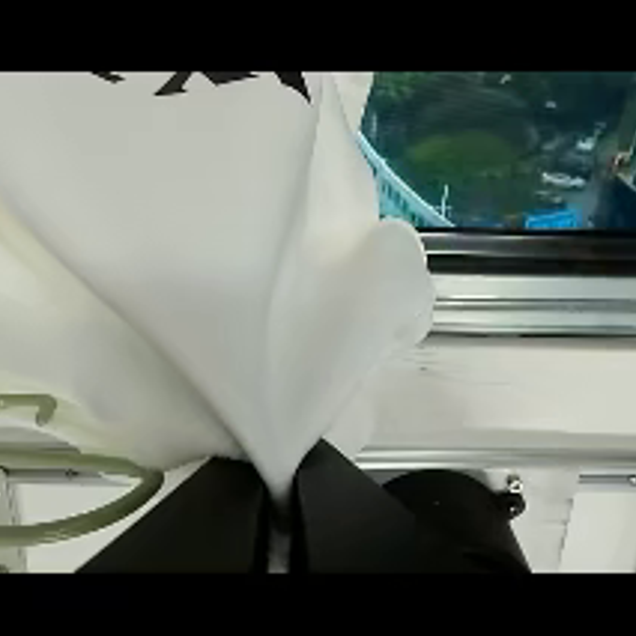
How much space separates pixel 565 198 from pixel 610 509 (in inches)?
8.90

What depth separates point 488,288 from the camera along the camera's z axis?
0.414 meters

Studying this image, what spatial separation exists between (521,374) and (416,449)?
8.2 centimetres

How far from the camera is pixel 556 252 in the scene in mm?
409

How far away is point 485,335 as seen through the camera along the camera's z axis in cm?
42.6

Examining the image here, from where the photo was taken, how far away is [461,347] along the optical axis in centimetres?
42.9

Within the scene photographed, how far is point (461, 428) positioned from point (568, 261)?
0.123 metres

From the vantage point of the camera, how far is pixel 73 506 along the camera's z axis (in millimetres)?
459

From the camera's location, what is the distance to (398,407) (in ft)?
1.452

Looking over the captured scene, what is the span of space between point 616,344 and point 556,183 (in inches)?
4.35

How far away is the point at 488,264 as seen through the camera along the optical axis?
1.342 ft

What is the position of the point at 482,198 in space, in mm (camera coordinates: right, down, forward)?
(92, -67, 397)

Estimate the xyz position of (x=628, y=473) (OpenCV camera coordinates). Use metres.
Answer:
(0.207, 0.104, 0.467)

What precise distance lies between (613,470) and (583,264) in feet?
0.490

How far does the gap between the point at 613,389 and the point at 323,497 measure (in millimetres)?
361

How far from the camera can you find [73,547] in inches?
18.53

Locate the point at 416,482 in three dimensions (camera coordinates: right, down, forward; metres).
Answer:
(0.064, 0.107, 0.446)

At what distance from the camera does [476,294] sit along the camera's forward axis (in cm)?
41.6
